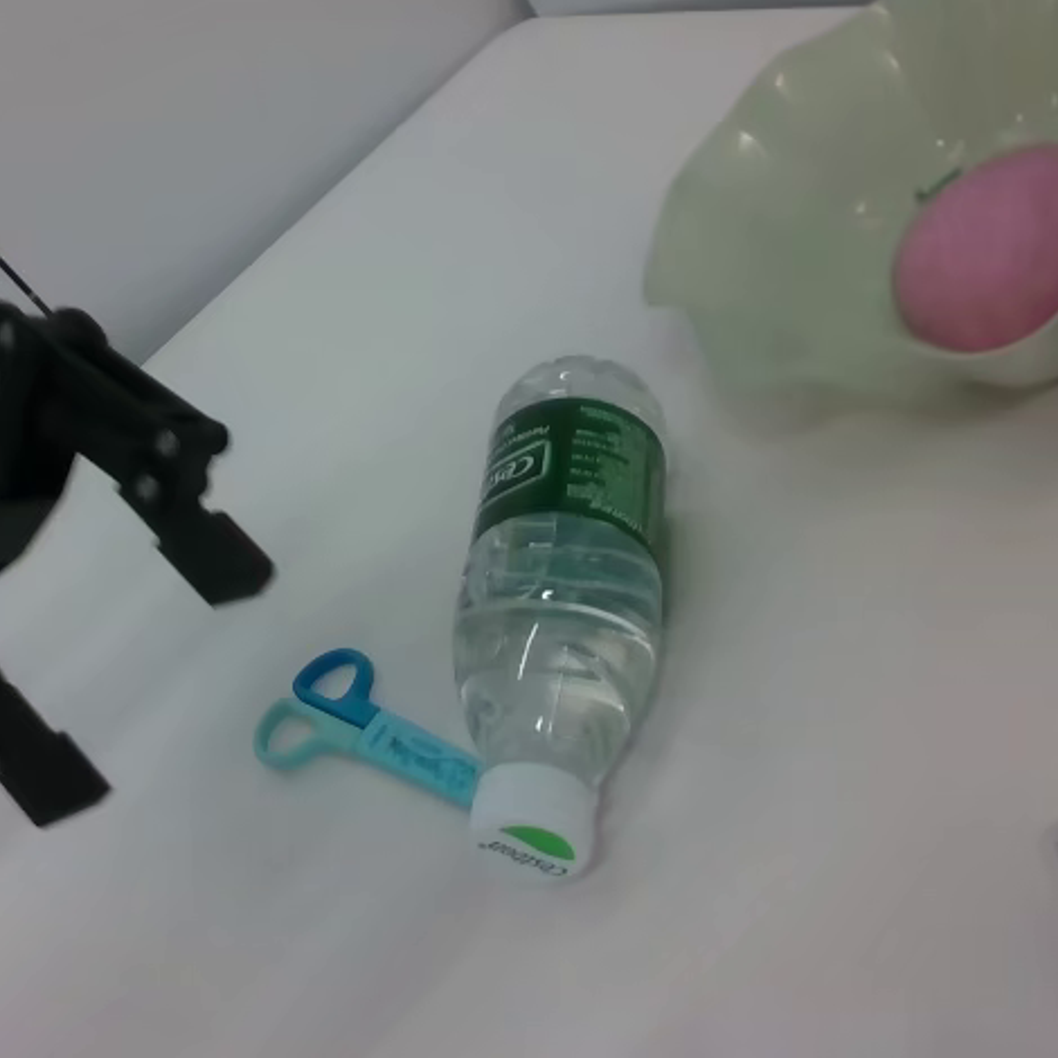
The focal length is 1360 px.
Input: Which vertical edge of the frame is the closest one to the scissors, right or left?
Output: left
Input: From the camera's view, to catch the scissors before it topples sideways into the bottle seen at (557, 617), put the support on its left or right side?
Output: right
